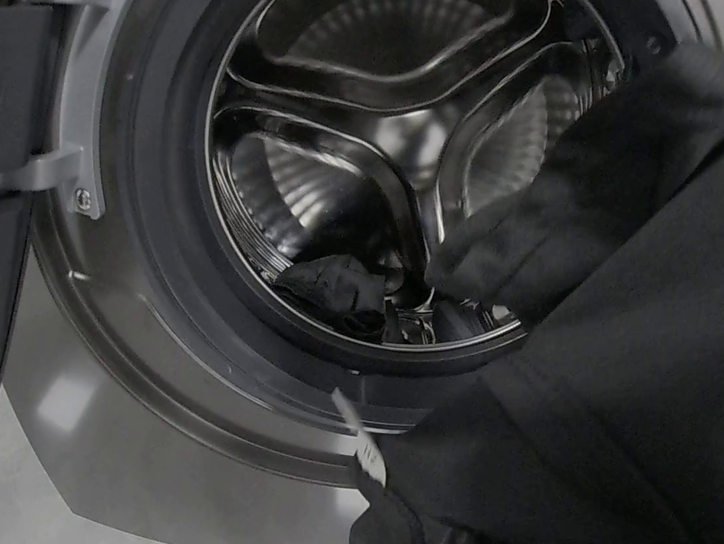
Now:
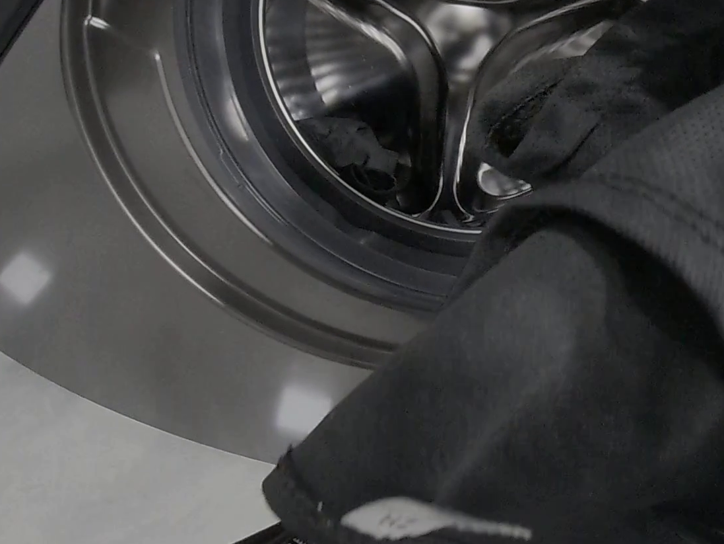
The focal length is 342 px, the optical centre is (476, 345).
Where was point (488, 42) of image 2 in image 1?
[441, 131]
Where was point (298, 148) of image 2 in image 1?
[288, 320]
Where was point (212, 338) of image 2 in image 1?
[264, 490]
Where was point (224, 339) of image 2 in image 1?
[273, 489]
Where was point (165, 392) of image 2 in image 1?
[232, 530]
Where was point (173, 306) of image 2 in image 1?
[224, 474]
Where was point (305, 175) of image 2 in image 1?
[304, 343]
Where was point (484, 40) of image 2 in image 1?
[437, 129]
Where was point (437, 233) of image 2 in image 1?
[433, 354]
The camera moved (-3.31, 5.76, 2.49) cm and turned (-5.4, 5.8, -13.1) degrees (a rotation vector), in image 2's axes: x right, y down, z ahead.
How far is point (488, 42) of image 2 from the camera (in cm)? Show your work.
In image 1: (441, 131)
Lens distortion: too large to triangulate
Estimated depth ≈ 31.5 cm
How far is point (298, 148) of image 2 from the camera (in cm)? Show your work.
In image 1: (288, 320)
Lens distortion: too large to triangulate
Estimated depth ≈ 19.4 cm
